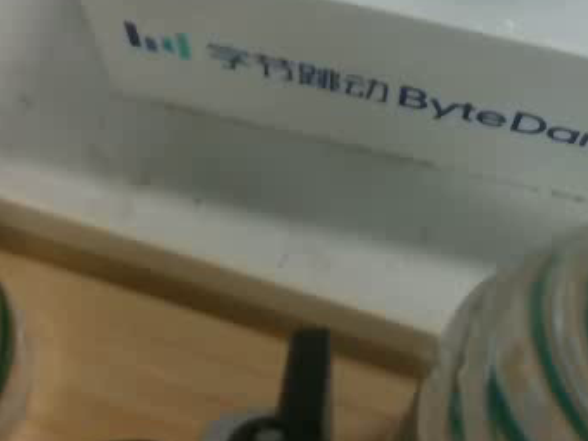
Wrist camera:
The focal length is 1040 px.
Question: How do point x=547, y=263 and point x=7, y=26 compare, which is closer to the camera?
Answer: Point x=547, y=263

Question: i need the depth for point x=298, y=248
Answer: ~12.2 in

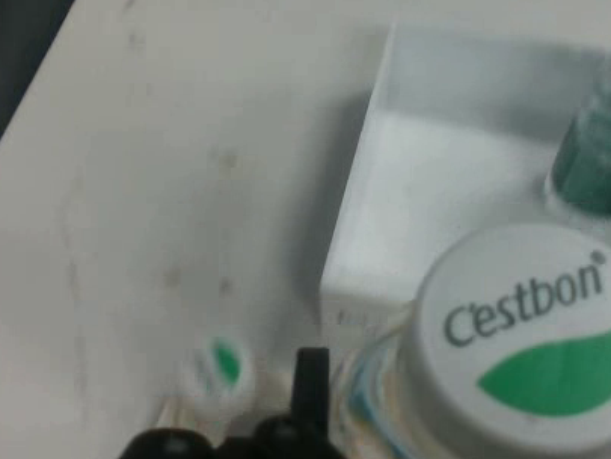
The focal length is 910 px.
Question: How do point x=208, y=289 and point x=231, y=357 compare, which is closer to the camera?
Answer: Point x=231, y=357

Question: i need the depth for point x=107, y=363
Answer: ~22.4 in

